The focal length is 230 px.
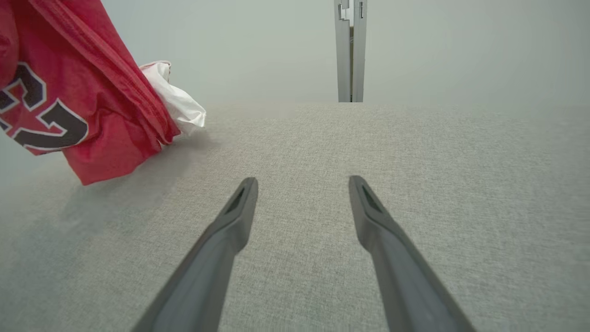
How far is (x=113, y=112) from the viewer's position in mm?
248

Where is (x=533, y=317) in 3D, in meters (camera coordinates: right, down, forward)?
(0.140, 0.090, 0.123)

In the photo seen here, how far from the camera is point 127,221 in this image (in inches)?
9.39

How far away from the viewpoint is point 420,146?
25.7 cm

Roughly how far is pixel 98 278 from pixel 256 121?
278 millimetres

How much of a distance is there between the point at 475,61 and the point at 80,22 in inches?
28.91

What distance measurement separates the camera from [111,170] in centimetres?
26.2

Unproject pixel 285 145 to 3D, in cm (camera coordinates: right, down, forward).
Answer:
(-1.1, -2.5, 29.8)

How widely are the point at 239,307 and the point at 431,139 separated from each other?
0.860ft

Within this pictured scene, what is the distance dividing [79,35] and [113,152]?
12.1 cm

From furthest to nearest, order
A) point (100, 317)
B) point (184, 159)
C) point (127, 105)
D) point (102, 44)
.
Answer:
point (184, 159)
point (127, 105)
point (102, 44)
point (100, 317)

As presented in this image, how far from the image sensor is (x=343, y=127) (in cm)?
31.7

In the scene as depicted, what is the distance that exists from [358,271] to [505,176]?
6.71 inches

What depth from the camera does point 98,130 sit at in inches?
9.49

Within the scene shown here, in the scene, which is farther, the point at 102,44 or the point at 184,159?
the point at 184,159

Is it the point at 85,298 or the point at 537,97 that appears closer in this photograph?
the point at 85,298

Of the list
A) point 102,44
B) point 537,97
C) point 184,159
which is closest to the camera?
point 102,44

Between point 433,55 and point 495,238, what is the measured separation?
559mm

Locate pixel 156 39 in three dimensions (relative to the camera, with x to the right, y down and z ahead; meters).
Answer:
(-0.498, -0.455, 0.807)

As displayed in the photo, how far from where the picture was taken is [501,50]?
509 millimetres

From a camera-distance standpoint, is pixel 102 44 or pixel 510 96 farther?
pixel 510 96

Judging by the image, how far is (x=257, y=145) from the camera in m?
0.309

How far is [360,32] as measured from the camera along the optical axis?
0.592m
